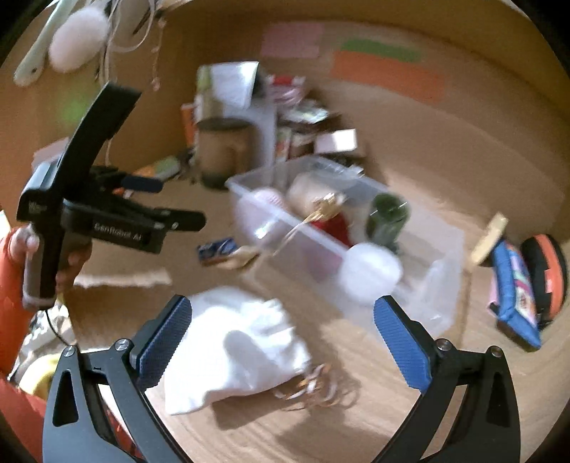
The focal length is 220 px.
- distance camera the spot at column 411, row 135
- 30.2 cm.
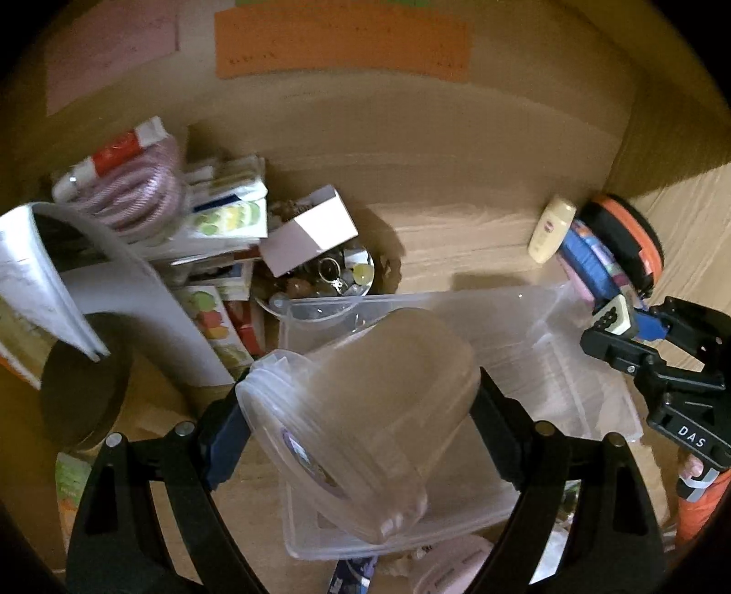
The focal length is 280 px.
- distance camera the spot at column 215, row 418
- 7.4 cm.
